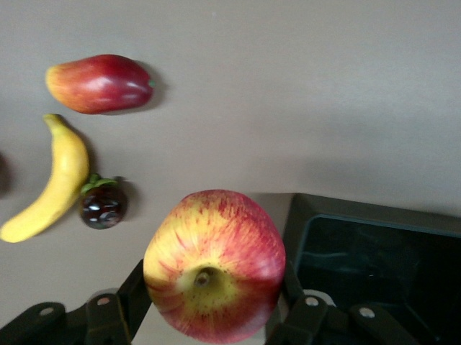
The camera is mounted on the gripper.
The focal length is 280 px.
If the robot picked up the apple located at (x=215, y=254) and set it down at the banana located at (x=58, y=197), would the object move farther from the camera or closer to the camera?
Farther
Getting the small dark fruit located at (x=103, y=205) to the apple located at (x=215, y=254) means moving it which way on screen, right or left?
Right
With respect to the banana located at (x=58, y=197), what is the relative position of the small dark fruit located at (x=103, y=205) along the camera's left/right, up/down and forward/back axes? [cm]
6.2 cm to the right; 0.9 cm down; 0.9 cm back
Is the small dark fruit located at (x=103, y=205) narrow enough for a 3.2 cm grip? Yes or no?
No
